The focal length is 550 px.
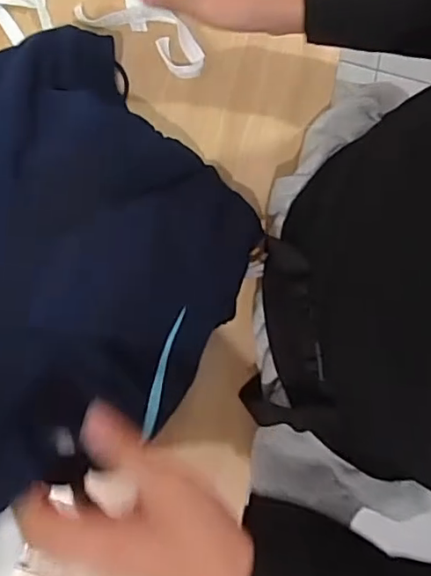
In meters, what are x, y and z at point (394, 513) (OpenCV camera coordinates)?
(0.141, 0.174, 0.531)

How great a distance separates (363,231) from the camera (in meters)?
0.397

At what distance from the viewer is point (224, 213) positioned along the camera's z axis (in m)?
0.519

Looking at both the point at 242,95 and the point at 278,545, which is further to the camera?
the point at 242,95

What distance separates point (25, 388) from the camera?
446mm

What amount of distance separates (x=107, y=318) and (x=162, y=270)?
0.064 metres

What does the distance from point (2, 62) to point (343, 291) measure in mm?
377

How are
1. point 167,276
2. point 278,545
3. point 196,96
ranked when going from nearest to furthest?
point 278,545 < point 167,276 < point 196,96

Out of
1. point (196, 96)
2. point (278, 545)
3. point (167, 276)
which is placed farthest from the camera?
point (196, 96)

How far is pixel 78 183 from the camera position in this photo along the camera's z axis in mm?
485

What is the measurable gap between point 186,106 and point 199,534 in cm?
37.8

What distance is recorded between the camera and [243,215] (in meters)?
0.523

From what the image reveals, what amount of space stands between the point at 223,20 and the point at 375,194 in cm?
19.0

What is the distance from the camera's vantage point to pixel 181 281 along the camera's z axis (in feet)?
1.632

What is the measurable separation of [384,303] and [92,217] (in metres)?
0.257

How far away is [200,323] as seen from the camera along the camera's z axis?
0.498m

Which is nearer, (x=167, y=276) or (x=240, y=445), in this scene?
(x=167, y=276)

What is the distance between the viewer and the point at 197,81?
551 mm

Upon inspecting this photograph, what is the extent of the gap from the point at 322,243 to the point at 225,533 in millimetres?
205

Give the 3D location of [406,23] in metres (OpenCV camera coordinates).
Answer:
(0.165, -0.229, 0.463)

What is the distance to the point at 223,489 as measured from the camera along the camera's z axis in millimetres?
551

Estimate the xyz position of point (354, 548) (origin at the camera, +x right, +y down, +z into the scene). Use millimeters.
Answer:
(90, 169, 442)
